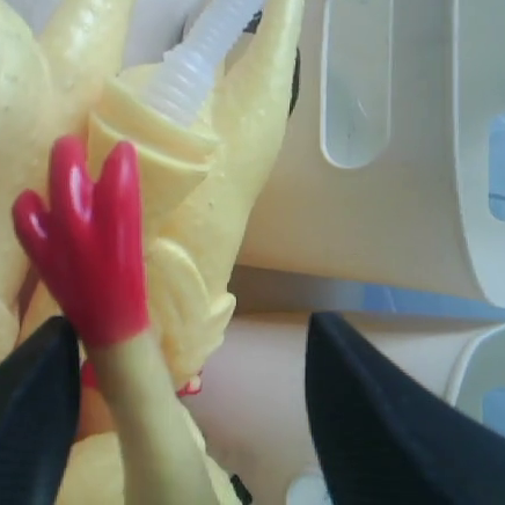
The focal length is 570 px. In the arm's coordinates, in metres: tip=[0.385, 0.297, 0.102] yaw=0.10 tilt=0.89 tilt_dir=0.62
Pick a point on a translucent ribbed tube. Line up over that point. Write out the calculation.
Translucent ribbed tube: pixel (181, 82)
Going straight down, the gripper lands at: (11, 314)
Error right in the picture ≈ 0.023 m
Error up in the picture ≈ 0.066 m
Picture right, in the arm's axes = (cos(yaw), sin(yaw)) = (cos(0.10), sin(0.10)) = (0.995, 0.100)
Picture up, in the arm's axes = (-sin(yaw), cos(yaw)) = (-0.100, 0.995)
Move = error right × picture right + error up × picture up = 0.023 × (0.995, 0.100) + 0.066 × (-0.100, 0.995) = (0.016, 0.068) m
Target = tip + move = (0.385, 0.297) + (0.016, 0.068) = (0.401, 0.365) m
Distance to move = √(0.016² + 0.068²) = 0.070 m
Lined up before the move (within 0.02 m)? 0.070 ≥ 0.02, so no
